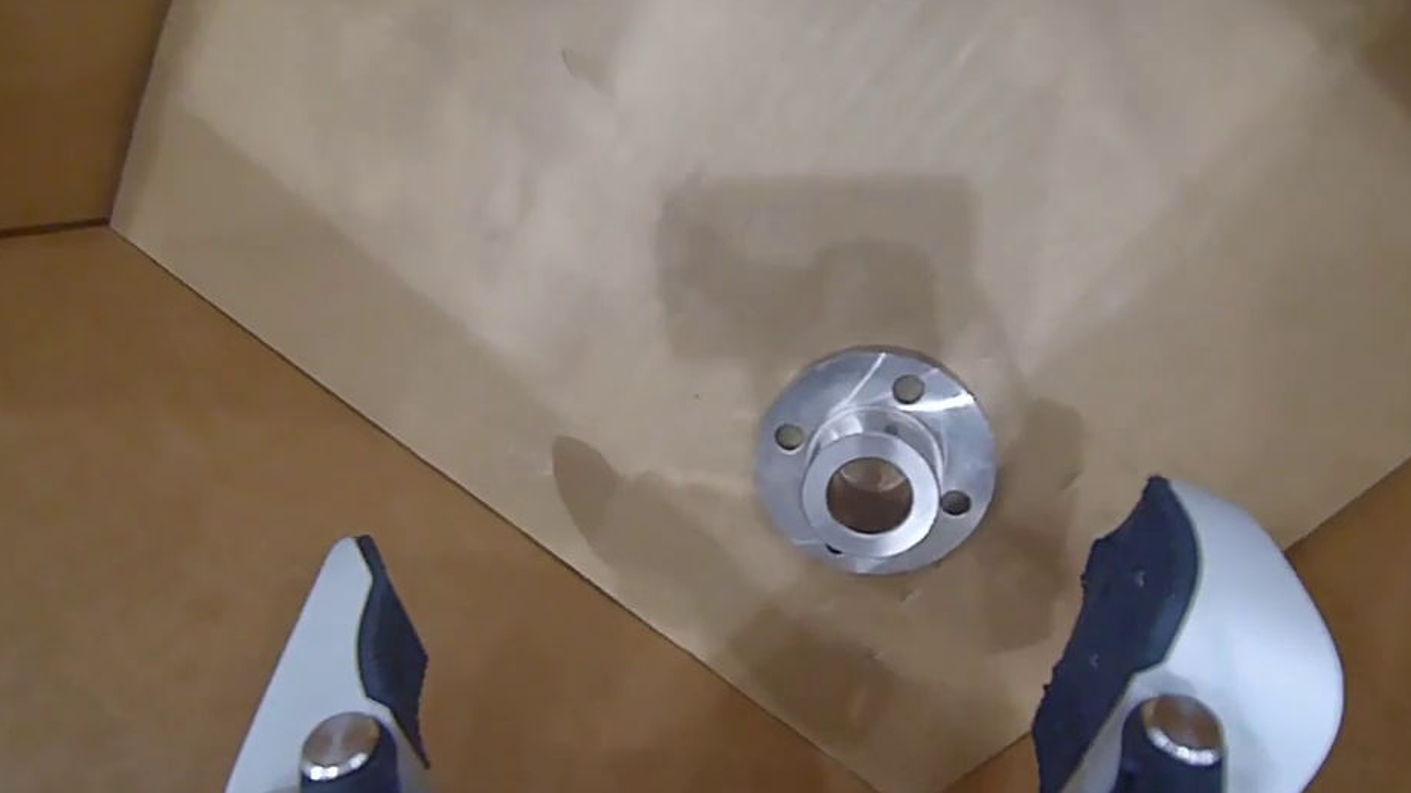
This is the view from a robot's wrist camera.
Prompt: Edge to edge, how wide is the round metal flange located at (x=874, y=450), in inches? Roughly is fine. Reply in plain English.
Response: Side to side, the width of the round metal flange located at (x=874, y=450) is about 2 in.

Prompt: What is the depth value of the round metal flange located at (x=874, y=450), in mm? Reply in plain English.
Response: The round metal flange located at (x=874, y=450) sits 165 mm from the camera.

